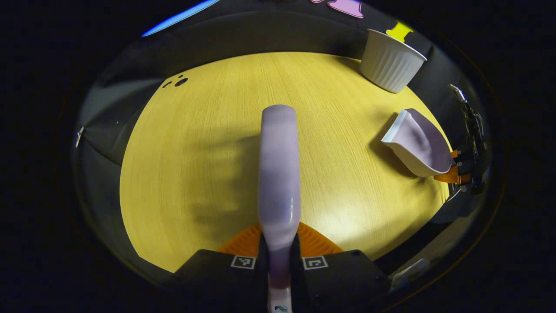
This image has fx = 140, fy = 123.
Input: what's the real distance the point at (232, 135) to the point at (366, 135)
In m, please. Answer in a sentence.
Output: The straight-line distance between the point at (232, 135) and the point at (366, 135) is 0.259 metres.
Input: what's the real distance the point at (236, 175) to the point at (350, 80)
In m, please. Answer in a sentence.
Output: The straight-line distance between the point at (236, 175) and the point at (350, 80) is 0.416 metres.
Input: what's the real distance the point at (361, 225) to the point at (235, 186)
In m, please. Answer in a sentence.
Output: The straight-line distance between the point at (361, 225) and the point at (235, 186) is 0.218 metres.
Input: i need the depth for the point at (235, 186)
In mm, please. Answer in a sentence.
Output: Along the camera's viewing axis, the point at (235, 186) is 205 millimetres out.
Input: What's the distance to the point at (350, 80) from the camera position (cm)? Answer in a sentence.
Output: The range from the camera to the point at (350, 80) is 30.6 centimetres.
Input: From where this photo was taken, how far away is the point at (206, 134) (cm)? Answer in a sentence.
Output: In camera coordinates, the point at (206, 134) has a depth of 24.3 centimetres.
